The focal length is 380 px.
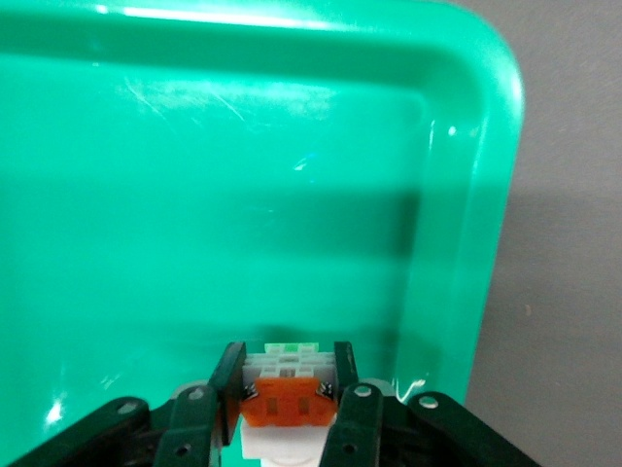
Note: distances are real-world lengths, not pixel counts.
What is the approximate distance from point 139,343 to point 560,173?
0.214 meters

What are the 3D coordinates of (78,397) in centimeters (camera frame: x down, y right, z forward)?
(8.5, -12.5, 19.8)

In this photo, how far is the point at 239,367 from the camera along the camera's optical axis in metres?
0.145

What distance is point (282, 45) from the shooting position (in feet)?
0.448

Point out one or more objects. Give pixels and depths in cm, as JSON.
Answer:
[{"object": "button", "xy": [286, 397], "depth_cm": 14.0}]

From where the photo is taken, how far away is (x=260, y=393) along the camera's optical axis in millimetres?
140

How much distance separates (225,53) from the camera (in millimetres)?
145

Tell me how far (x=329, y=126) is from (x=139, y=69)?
0.083m

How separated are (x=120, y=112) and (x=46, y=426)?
0.174 metres

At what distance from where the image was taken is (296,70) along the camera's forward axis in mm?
151

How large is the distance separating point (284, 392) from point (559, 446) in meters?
0.164

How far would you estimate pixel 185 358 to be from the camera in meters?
0.191

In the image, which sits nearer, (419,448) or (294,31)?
(419,448)

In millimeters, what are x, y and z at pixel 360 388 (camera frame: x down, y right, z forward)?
(48, 15, 118)

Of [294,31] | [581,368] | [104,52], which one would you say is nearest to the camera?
[294,31]

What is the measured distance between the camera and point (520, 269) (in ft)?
0.574

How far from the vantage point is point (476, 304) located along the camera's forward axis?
0.484 feet

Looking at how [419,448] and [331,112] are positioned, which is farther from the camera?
[331,112]
